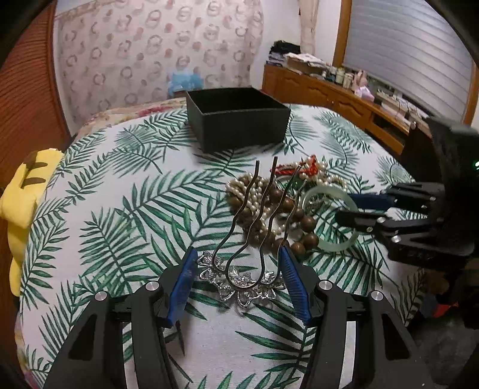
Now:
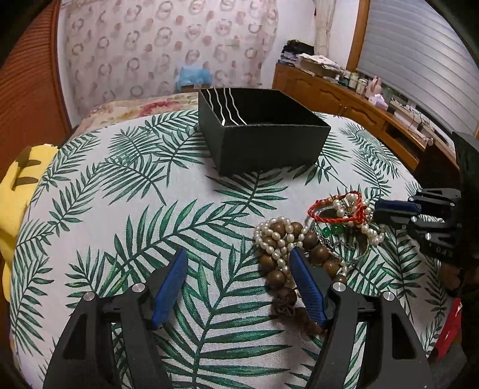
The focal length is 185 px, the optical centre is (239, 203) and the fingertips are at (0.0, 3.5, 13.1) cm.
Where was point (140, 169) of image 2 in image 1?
[142, 153]
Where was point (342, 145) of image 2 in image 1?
[312, 128]
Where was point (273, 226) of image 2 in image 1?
[240, 179]
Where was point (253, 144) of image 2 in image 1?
[225, 126]
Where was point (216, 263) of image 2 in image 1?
[198, 207]
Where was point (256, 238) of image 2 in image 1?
[227, 187]
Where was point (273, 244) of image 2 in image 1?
[239, 189]
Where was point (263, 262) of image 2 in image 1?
[232, 202]
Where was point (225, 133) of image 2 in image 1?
[204, 119]
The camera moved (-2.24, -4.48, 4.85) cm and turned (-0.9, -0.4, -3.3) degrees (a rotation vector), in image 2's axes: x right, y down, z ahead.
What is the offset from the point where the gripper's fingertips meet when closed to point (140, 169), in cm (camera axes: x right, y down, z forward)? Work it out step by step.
Same point in image 1: (142, 153)
Lens distortion: too large to triangulate
Depth ≈ 18.2 cm
Right of the camera ≈ -11.0 cm
Down from the camera ≈ -3.8 cm
From the fingertips = (right, down, depth) − fingertips = (-11.0, -3.8, 18.2) − (0.0, 3.5, 13.1) = (-11.0, -7.3, 5.1) cm
Would closing now pinch that exact spot? no
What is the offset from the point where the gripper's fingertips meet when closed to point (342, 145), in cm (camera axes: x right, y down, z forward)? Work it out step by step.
Same point in image 1: (312, 128)
Lens distortion: too large to triangulate
Depth ≈ 27.3 cm
Right of the camera ≈ 17.8 cm
Down from the camera ≈ -10.1 cm
From the fingertips = (right, down, depth) − fingertips = (17.8, -10.1, 27.3) − (0.0, 3.5, 13.1) = (17.8, -13.6, 14.2) cm
Would closing now pinch that exact spot? no
